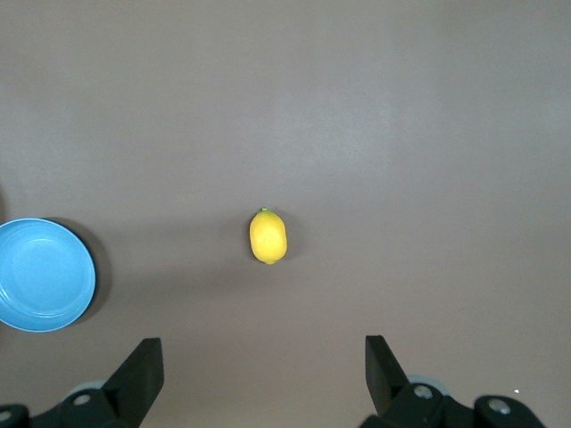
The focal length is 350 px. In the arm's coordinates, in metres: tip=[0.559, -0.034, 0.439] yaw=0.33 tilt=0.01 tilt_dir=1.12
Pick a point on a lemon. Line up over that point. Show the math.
Lemon: at (268, 240)
Where the gripper would land: (276, 227)
Gap right in the picture ≈ -0.012 m
Gap up in the picture ≈ -0.019 m
Picture right, in the arm's axes = (cos(yaw), sin(yaw)) = (cos(0.33), sin(0.33)) = (0.946, 0.324)
Picture up, in the arm's axes = (-sin(yaw), cos(yaw)) = (-0.324, 0.946)
Move = gap right · picture right + gap up · picture up = -0.012 · (0.946, 0.324) + (-0.019) · (-0.324, 0.946) = (-0.005, -0.022) m
New position = tip + move = (0.559, -0.034) + (-0.005, -0.022) = (0.554, -0.056) m
Distance to move = √((-0.005)² + (-0.022)²) = 0.023 m
Lined up already (within 0.02 m)? 0.023 ≥ 0.02, so no
